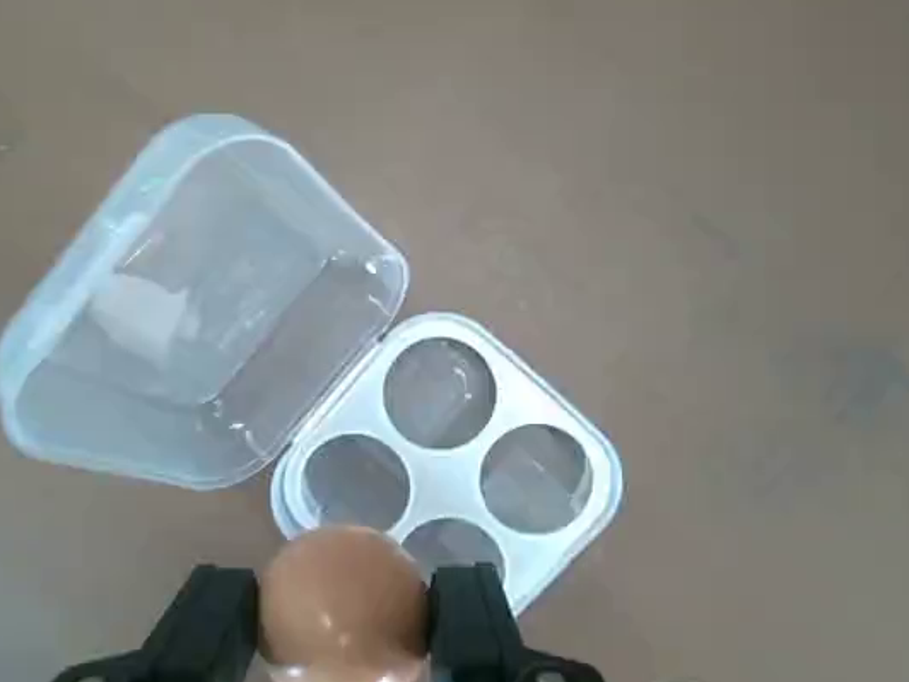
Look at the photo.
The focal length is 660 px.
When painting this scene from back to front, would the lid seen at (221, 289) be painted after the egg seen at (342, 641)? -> no
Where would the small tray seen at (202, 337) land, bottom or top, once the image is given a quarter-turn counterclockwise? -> bottom
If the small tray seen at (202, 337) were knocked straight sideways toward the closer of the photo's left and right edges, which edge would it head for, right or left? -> left
